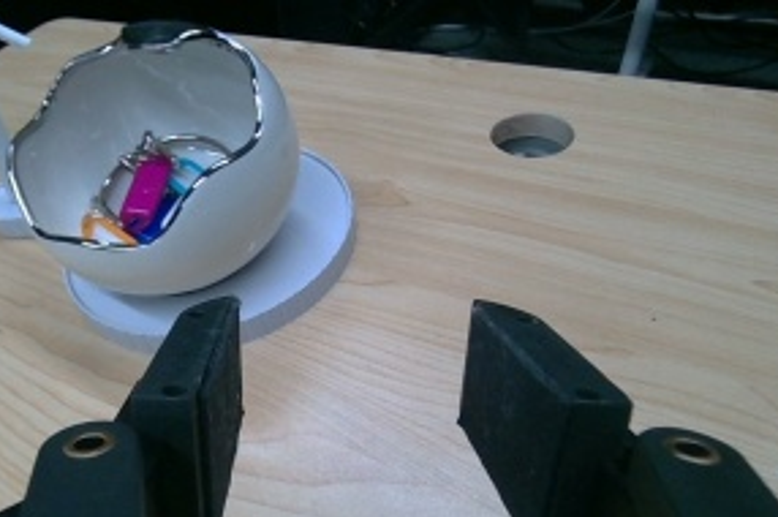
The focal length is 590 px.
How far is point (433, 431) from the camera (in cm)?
24.6
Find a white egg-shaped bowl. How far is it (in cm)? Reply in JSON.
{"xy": [172, 82], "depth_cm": 31.2}
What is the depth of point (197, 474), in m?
0.077
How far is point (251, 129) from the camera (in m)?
0.312
